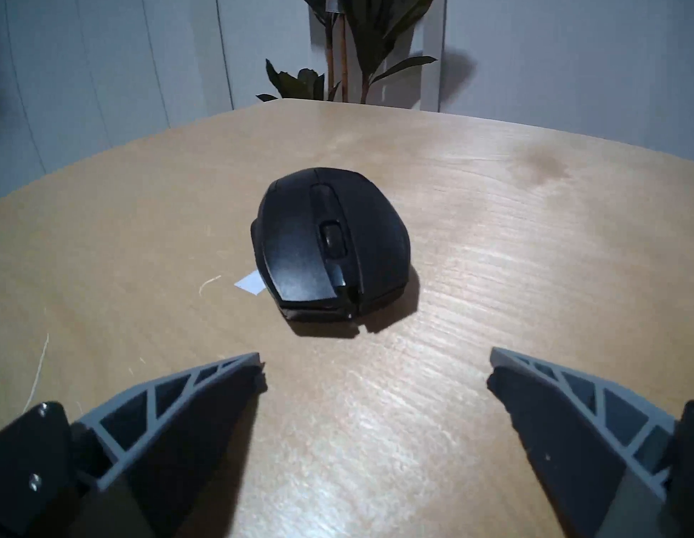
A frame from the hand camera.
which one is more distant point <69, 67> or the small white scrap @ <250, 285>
That's point <69, 67>.
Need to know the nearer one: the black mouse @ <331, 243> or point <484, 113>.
The black mouse @ <331, 243> is closer to the camera.
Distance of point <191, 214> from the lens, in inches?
Looks like 9 in.
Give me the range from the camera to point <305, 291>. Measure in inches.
That's 5 in.
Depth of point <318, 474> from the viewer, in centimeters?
That's 9 cm.
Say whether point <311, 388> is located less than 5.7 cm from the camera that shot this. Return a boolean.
False
